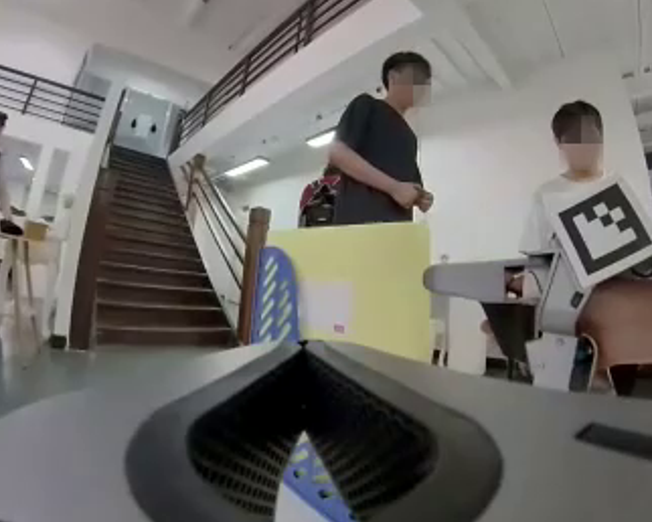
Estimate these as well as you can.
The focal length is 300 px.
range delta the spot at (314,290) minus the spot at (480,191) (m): -2.2
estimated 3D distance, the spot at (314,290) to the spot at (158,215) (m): 4.1
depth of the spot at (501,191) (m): 2.4
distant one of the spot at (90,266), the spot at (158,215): spot at (158,215)
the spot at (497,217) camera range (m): 2.4
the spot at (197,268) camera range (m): 3.3
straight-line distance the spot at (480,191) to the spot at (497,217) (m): 0.3
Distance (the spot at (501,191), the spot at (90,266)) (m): 3.3
